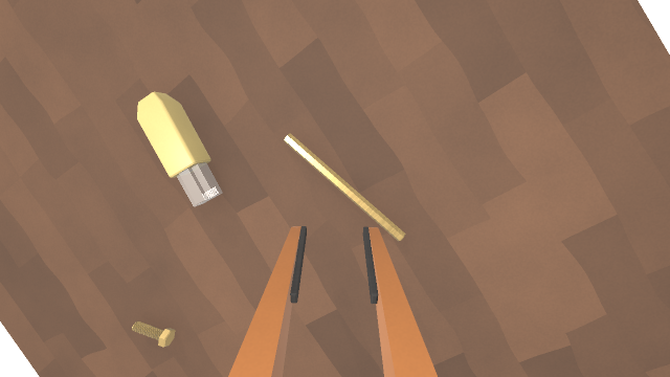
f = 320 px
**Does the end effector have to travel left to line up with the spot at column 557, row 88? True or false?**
false

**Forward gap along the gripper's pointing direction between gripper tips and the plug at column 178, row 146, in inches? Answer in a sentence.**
The forward offset of the plug at column 178, row 146 from the gripper's fingertips along the approach axis is 0.9in.

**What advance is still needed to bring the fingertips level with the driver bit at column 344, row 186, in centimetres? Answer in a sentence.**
Along the gripper's pointing direction, the driver bit at column 344, row 186 lies ahead of the fingertips by 1.3cm.

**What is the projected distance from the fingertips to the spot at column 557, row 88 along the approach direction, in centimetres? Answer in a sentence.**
For the fingertips to be even with the spot at column 557, row 88, the arm must advance 1.6cm.

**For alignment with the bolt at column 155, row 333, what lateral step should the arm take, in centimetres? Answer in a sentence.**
The side-to-side move that centers the gripper on the bolt at column 155, row 333 is 8.9cm left.

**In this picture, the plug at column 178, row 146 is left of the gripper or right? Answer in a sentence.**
The side of the gripper that the plug at column 178, row 146 is on is the left.

